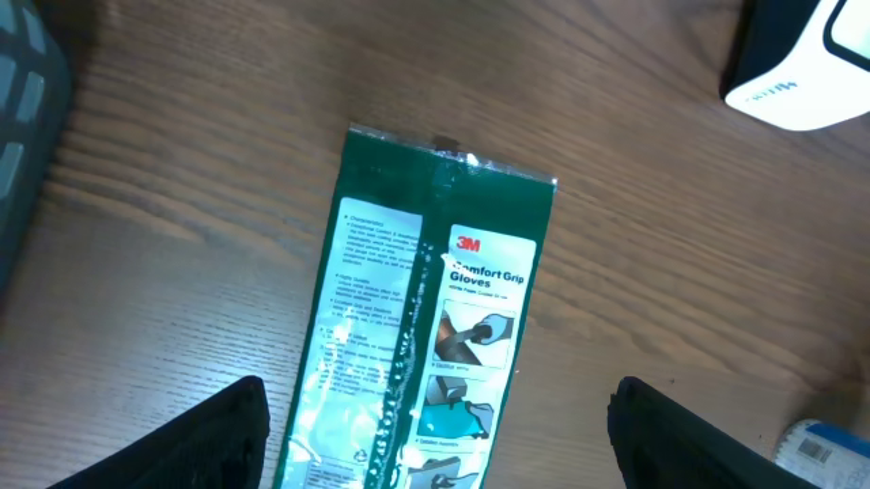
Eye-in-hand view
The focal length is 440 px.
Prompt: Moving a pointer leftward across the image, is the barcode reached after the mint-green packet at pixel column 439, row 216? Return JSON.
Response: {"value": "no"}

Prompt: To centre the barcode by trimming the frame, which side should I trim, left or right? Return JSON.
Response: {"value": "left"}

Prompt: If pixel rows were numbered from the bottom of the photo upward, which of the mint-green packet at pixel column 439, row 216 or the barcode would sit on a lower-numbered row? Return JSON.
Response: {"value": "the barcode"}

